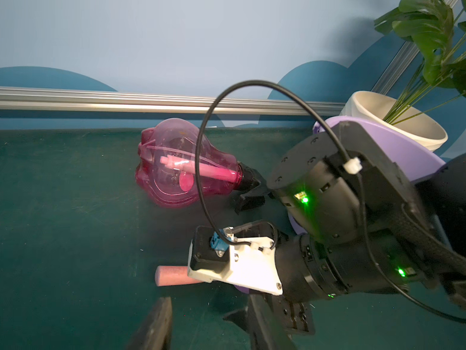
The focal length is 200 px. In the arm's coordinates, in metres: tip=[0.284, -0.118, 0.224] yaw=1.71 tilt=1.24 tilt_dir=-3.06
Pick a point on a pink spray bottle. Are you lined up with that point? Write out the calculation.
Pink spray bottle: pixel (175, 167)
Spot straight below the gripper: below the image
Gap right in the image ~ -0.033 m
Gap up in the image ~ 0.195 m
Image right, in the arm's axes = (cos(yaw), sin(yaw)) = (cos(1.71), sin(1.71)) = (-0.139, 0.990)
Image up, in the arm's axes = (-sin(yaw), cos(yaw)) = (-0.990, -0.139)
Move = gap right * image right + gap up * image up = -0.033 * (-0.139, 0.990) + 0.195 * (-0.990, -0.139) = (-0.188, -0.060) m
Target = tip + move = (0.284, -0.118) + (-0.188, -0.060) = (0.096, -0.178) m
Distance to move = sqrt((-0.188)**2 + (-0.060)**2) = 0.197 m
Lined up (within 0.02 m)? 0.197 >= 0.02, so no
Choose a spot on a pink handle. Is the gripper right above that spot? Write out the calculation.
Pink handle: pixel (172, 275)
Spot straight below the gripper: below the image
Gap right in the image ~ -0.018 m
Gap up in the image ~ 0.074 m
Image right, in the arm's axes = (cos(yaw), sin(yaw)) = (cos(1.71), sin(1.71)) = (-0.139, 0.990)
Image up, in the arm's axes = (-sin(yaw), cos(yaw)) = (-0.990, -0.139)
Move = gap right * image right + gap up * image up = -0.018 * (-0.139, 0.990) + 0.074 * (-0.990, -0.139) = (-0.071, -0.028) m
Target = tip + move = (0.284, -0.118) + (-0.071, -0.028) = (0.213, -0.146) m
Distance to move = sqrt((-0.071)**2 + (-0.028)**2) = 0.076 m
Lined up (within 0.02 m)? 0.076 >= 0.02, so no
